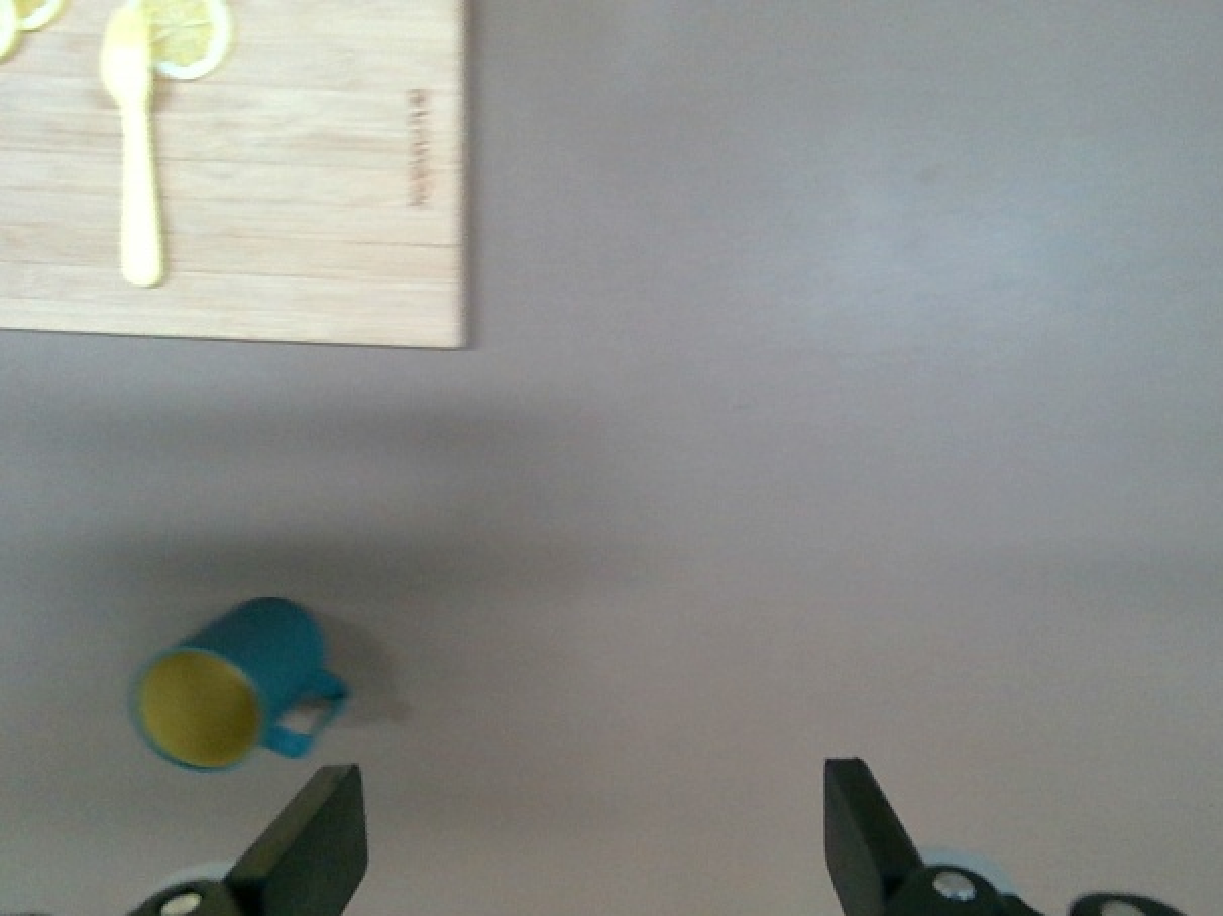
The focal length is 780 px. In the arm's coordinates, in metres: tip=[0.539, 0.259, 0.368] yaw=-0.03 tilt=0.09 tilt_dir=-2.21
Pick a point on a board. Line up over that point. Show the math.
Board: at (311, 160)
Going straight down, the gripper lands at: (658, 470)
Error right in the picture ≈ -0.207 m
Error up in the picture ≈ 0.198 m
Picture right, in the arm's axes = (cos(yaw), sin(yaw)) = (cos(-0.03), sin(-0.03)) = (1.000, -0.030)
Picture up, in the arm's axes = (-sin(yaw), cos(yaw)) = (0.030, 1.000)
Move = error right × picture right + error up × picture up = -0.207 × (1.000, -0.030) + 0.198 × (0.030, 1.000) = (-0.201, 0.204) m
New position = tip + move = (0.539, 0.259) + (-0.201, 0.204) = (0.338, 0.463) m
Distance to move = √((-0.201)² + 0.204²) = 0.286 m
Lined up before moving (within 0.02 m)? 0.286 ≥ 0.02, so no
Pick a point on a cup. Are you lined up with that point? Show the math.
Cup: at (212, 697)
Going straight down, the gripper lands at: (658, 470)
Error right in the picture ≈ -0.283 m
Error up in the picture ≈ -0.133 m
Picture right, in the arm's axes = (cos(yaw), sin(yaw)) = (cos(-0.03), sin(-0.03)) = (1.000, -0.030)
Picture up, in the arm's axes = (-sin(yaw), cos(yaw)) = (0.030, 1.000)
Move = error right × picture right + error up × picture up = -0.283 × (1.000, -0.030) + (-0.133) × (0.030, 1.000) = (-0.287, -0.125) m
New position = tip + move = (0.539, 0.259) + (-0.287, -0.125) = (0.252, 0.134) m
Distance to move = √((-0.287)² + (-0.125)²) = 0.313 m
Lined up (within 0.02 m)? 0.313 ≥ 0.02, so no
